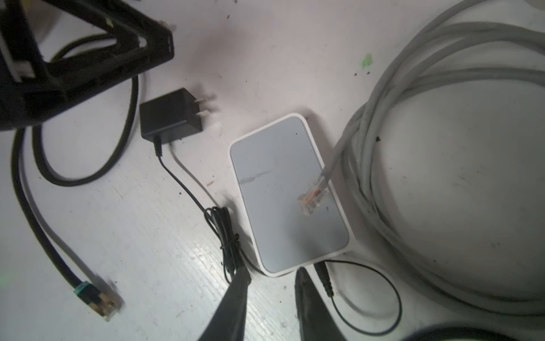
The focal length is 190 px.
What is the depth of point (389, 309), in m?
0.14
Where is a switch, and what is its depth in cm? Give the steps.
Pixel: (286, 192)
Edges: (259, 128), (311, 263)
Apparent size = sqrt((311 - 259)^2 + (263 - 128)^2) = 145 px
True size ≈ 10.2 cm
Depth = focal length * true size / apparent size = 190 * 10.2 / 145 = 13.4 cm
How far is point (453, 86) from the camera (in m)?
0.15
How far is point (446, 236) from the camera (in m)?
0.14
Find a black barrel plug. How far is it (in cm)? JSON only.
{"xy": [322, 273], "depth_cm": 13.5}
